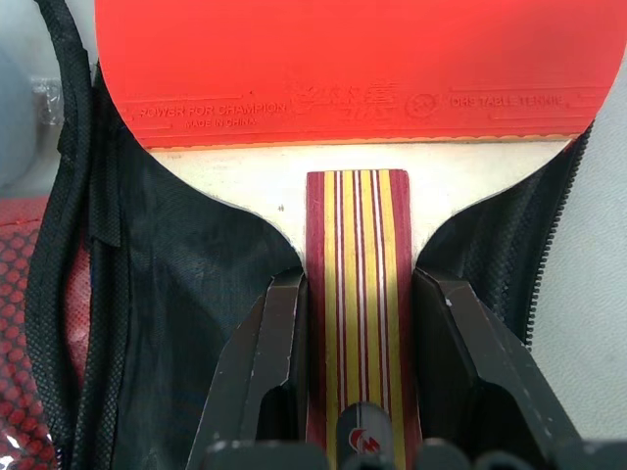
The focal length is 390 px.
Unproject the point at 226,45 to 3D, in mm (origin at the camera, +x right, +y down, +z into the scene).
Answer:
(-21, -49, 99)

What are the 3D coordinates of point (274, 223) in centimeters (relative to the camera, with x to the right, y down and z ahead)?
(-0.8, -0.3, 9.7)

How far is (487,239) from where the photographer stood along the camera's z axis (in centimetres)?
11.0

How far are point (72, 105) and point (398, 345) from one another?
0.474 ft

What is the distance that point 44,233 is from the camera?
0.443 feet

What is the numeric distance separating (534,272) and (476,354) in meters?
0.058

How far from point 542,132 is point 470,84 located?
2.3 centimetres

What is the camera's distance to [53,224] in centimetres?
13.5

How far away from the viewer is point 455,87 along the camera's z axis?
9.8 centimetres

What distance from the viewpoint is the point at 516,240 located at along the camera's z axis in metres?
0.108

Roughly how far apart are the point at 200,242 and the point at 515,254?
9.4cm

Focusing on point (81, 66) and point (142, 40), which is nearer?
point (142, 40)

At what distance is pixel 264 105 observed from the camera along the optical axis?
103mm

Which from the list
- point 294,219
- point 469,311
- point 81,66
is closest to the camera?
point 469,311

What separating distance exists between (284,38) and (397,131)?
3.7 centimetres

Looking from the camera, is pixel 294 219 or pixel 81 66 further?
pixel 81 66

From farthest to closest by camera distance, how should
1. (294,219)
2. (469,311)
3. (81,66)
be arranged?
1. (81,66)
2. (294,219)
3. (469,311)

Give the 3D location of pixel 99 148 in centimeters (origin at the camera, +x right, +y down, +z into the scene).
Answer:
(-7.7, -3.2, 14.2)

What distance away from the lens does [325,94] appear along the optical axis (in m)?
0.102

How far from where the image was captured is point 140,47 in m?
0.099

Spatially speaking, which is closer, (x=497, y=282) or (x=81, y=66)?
(x=497, y=282)

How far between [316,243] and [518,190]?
0.065 metres

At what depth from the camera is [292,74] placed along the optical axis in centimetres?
10.1
